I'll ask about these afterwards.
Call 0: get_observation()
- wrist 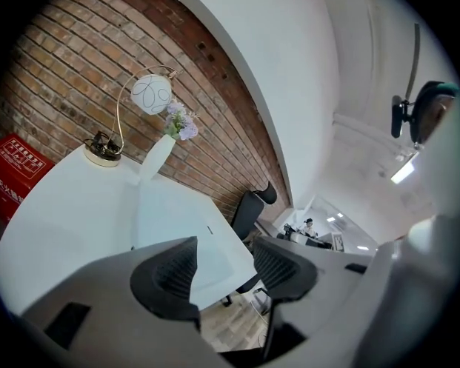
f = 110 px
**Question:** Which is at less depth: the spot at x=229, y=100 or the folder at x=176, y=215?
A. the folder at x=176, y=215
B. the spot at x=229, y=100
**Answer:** A.

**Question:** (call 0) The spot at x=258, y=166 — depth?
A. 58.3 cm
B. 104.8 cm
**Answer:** B.

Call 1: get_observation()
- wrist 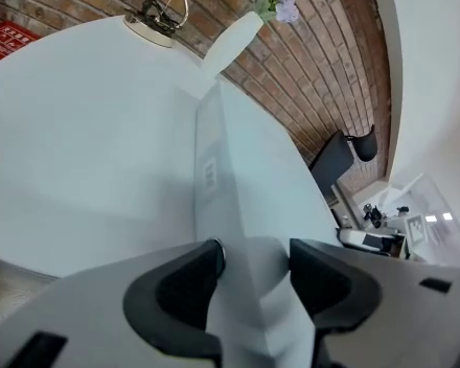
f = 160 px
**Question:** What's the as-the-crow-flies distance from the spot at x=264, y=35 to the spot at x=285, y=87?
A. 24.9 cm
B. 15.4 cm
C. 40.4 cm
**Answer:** A.

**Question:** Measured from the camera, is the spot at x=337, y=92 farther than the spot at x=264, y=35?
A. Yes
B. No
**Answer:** A.

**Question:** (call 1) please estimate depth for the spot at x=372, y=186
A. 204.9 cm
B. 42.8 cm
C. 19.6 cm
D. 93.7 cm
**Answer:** A.

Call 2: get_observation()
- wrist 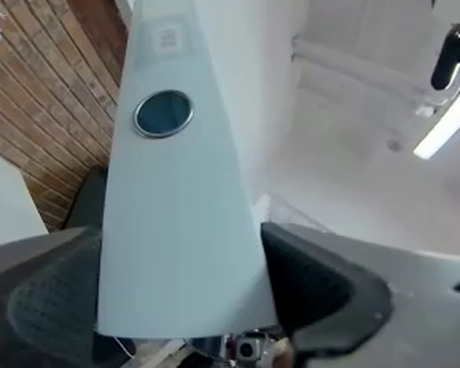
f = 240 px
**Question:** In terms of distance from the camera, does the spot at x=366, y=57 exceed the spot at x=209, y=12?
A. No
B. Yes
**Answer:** B.

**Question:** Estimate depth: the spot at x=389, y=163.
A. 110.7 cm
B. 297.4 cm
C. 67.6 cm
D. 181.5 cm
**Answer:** B.

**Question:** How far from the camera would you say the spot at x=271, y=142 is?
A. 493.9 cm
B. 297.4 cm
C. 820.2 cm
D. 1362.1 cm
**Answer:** B.

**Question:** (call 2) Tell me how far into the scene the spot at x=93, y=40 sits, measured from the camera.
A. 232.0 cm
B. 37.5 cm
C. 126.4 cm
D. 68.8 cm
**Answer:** D.

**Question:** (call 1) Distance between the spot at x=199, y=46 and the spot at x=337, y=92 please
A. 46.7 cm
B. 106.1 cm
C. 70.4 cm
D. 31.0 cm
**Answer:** C.

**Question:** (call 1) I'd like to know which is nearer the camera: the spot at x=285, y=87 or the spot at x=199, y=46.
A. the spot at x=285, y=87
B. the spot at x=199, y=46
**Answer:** B.

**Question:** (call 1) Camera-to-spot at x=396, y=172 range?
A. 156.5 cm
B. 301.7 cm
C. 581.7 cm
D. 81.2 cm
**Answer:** A.

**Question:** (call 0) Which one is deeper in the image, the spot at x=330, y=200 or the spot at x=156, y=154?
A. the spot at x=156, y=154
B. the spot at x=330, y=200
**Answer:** B.

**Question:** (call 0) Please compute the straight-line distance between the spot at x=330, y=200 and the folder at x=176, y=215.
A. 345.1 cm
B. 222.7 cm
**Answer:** A.

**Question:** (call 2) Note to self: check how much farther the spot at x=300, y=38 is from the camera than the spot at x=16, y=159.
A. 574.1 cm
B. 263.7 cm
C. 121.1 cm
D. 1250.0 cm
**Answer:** C.

